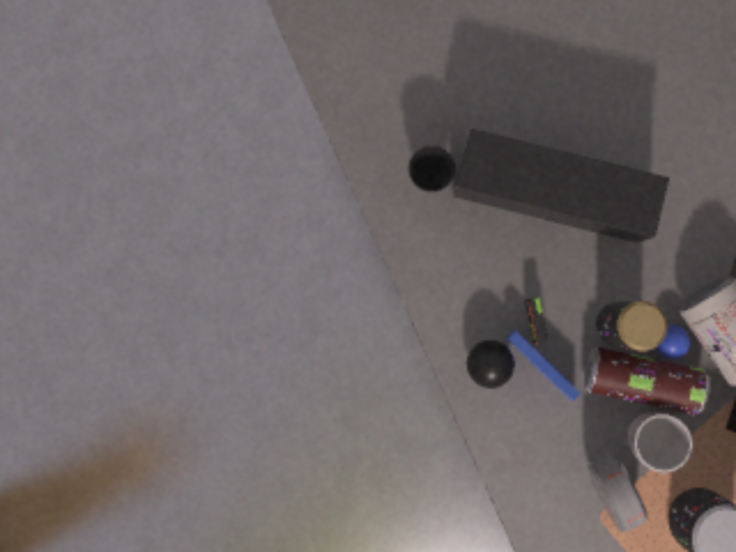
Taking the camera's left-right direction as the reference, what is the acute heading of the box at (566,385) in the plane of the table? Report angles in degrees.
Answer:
Around 44 deg
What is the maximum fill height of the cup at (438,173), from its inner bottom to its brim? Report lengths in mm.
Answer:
Around 55 mm
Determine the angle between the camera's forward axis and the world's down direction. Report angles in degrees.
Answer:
Around 4 deg
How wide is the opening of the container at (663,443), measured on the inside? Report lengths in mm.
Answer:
Around 59 mm
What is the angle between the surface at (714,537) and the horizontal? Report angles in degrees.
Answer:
Around 0 deg
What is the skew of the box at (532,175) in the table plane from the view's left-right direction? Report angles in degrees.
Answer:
Around 15 deg
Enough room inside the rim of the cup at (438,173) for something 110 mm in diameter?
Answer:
No
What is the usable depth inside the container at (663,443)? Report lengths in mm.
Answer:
Around 56 mm
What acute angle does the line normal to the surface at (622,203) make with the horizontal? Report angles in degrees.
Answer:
Around 90 deg
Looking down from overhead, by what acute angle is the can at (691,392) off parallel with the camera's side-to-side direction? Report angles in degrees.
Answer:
Around 12 deg
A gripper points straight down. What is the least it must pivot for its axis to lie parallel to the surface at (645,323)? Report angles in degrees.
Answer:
Around 90 deg
